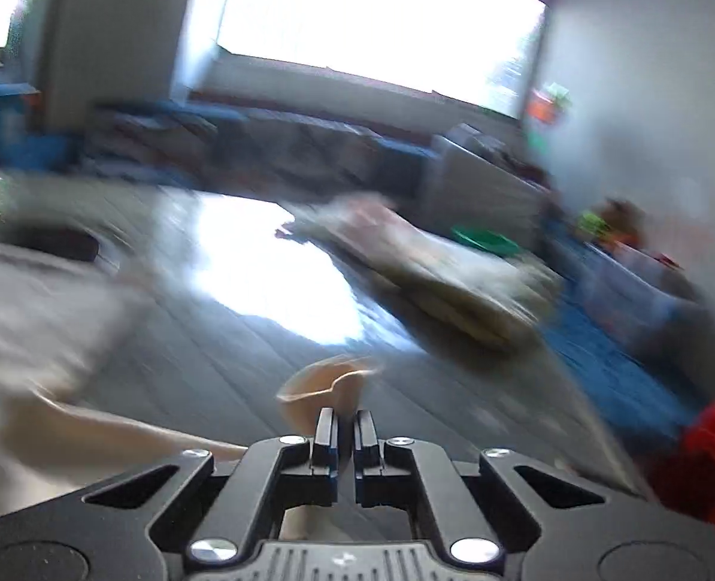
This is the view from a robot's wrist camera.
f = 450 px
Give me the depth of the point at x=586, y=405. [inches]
15in.
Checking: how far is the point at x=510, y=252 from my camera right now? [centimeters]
173cm.
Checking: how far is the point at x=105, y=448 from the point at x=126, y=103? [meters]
2.19m.
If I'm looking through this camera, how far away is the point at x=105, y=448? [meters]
0.21m.
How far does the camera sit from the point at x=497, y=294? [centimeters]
48cm.
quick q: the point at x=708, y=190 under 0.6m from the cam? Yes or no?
No.
